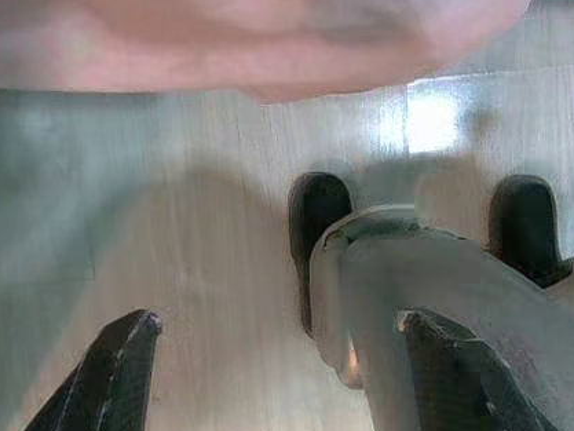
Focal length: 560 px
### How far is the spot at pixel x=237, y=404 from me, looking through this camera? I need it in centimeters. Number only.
64.7

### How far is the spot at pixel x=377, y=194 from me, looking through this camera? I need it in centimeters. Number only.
62.9

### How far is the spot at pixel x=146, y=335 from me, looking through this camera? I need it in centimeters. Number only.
10.3

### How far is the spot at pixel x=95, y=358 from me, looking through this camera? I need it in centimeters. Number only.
8.6

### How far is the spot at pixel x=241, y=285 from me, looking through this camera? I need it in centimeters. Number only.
63.1

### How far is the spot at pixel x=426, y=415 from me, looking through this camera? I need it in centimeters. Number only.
10.1

